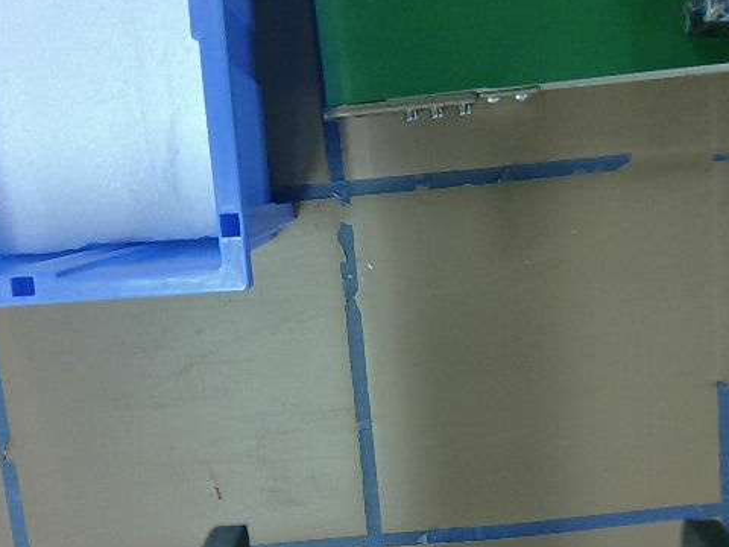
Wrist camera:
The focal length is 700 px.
**Camera-wise, the spot at [653, 58] or the spot at [524, 221], which is closer?**
spot at [653, 58]

**what depth is the spot at [111, 392] at
Answer in centimeters. No need to be exact.**
47

**Between the spot at [380, 432] and the spot at [111, 392], how far is it in centimeters? No need to be exact.**
18

**I'd like the distance from the camera to the spot at [380, 432]. Answer in centimeters. No need to be exact.**
47

**I'd like the distance from the camera to the spot at [600, 499]. Answer in centimeters. No need to be exact.**
47

**distance camera the spot at [280, 354]
Answer in centimeters. No need to be exact.**
46

**How far away does the spot at [192, 110] sit from the point where this was shot in centimeters? No need to be exact.**
42

